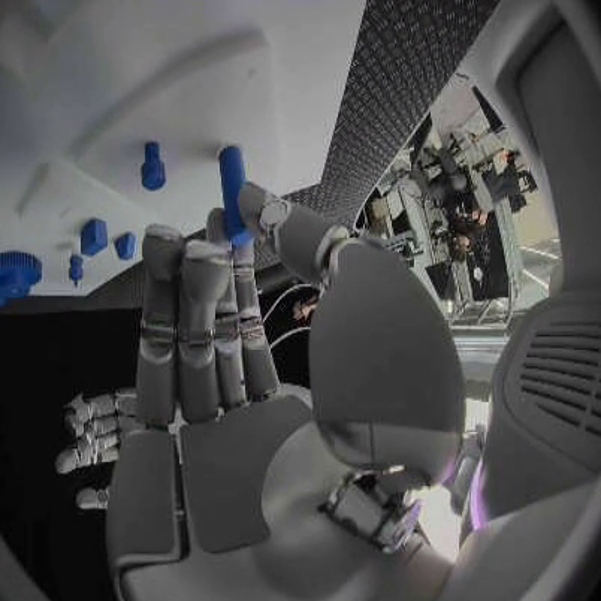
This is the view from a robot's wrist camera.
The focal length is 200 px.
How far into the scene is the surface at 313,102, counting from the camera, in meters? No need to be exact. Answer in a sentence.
The distance between the lens and the surface at 313,102 is 0.10 meters.
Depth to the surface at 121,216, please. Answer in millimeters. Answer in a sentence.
The distance from the camera to the surface at 121,216 is 111 millimeters.
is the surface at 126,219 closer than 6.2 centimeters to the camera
no
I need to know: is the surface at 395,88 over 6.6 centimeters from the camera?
yes
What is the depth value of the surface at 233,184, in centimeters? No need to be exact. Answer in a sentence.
The z-distance from the camera to the surface at 233,184 is 10 centimeters.
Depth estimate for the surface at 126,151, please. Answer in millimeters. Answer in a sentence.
The estimated depth of the surface at 126,151 from the camera is 69 millimeters.
